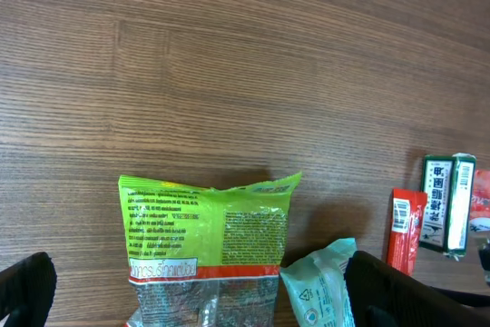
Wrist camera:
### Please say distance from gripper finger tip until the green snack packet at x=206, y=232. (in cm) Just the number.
11.3

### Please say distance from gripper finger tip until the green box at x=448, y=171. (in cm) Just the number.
30.4

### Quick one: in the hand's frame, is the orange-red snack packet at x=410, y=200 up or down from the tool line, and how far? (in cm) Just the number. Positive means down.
8.6

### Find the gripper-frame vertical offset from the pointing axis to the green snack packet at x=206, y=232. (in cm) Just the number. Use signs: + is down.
6.3

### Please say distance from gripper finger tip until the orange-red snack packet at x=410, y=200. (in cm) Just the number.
28.2

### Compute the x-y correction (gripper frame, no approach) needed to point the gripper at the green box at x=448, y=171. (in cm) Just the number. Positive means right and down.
(23.9, 5.8)

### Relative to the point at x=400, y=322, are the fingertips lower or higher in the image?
higher

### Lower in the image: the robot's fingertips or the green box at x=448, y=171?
the robot's fingertips

